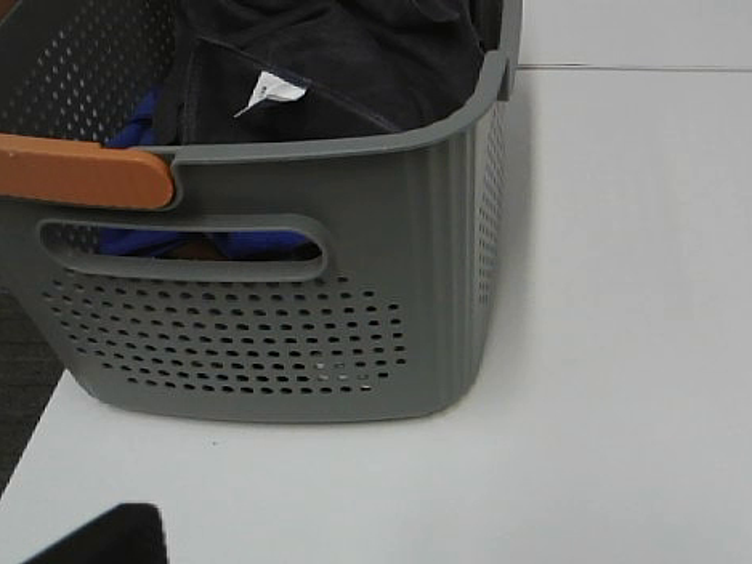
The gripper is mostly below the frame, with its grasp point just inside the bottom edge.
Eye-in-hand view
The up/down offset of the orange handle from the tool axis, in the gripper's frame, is 1 inch up.
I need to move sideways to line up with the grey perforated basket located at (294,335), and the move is 3 inches left.
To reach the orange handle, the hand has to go left.
